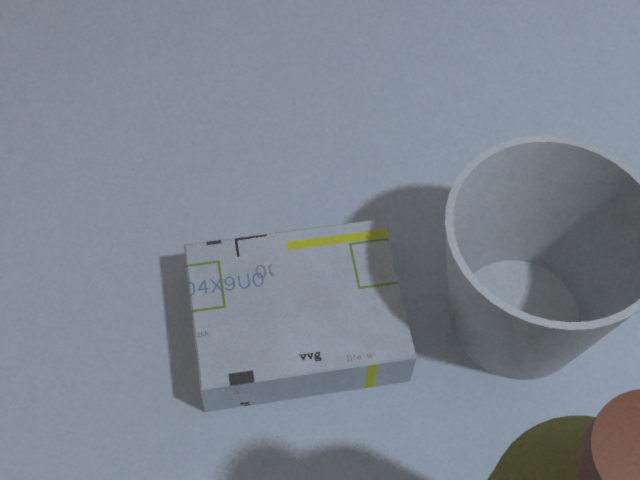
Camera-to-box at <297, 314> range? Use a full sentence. From the viewpoint of this photo, the box at <297, 314> is 40.1 cm away.
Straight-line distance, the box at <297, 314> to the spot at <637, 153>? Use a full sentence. A string stretched from the box at <297, 314> to the spot at <637, 153> would measure 19.7 cm.
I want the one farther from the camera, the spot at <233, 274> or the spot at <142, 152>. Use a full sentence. Between the spot at <233, 274> and the spot at <142, 152>, the greater distance from the camera belongs to the spot at <142, 152>.
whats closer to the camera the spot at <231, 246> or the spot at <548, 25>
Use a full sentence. Looking at the spot at <231, 246> and the spot at <548, 25>, what sits nearer the lens is the spot at <231, 246>.
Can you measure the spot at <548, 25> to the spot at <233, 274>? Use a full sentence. Measured in 3D, the distance from the spot at <548, 25> to the spot at <233, 274> is 23.3 cm.
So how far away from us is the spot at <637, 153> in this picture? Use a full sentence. The photo places the spot at <637, 153> at a depth of 47.9 cm.
